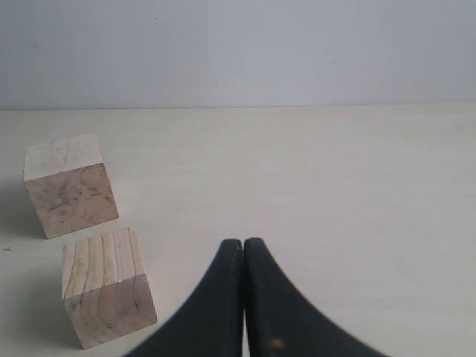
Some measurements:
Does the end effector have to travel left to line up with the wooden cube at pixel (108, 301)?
yes
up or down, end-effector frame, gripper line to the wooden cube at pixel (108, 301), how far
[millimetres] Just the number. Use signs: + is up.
-121
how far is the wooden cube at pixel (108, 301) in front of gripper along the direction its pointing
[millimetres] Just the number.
126
